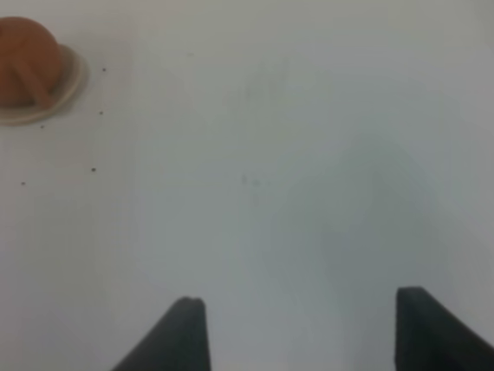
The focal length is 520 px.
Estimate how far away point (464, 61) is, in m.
0.479
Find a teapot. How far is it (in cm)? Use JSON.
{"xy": [27, 60], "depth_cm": 44.5}
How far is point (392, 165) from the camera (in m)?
0.420
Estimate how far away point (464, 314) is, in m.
0.339
